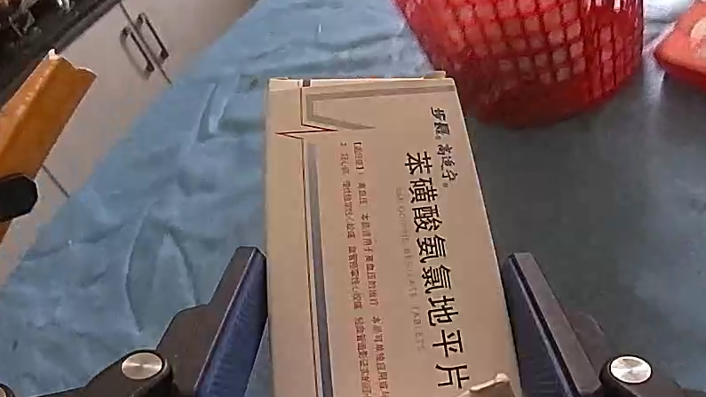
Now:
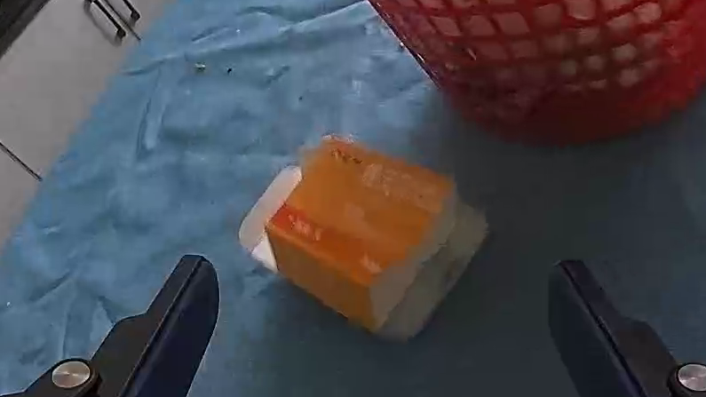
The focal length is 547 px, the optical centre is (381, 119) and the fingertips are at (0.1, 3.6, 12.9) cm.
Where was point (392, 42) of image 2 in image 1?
[416, 63]
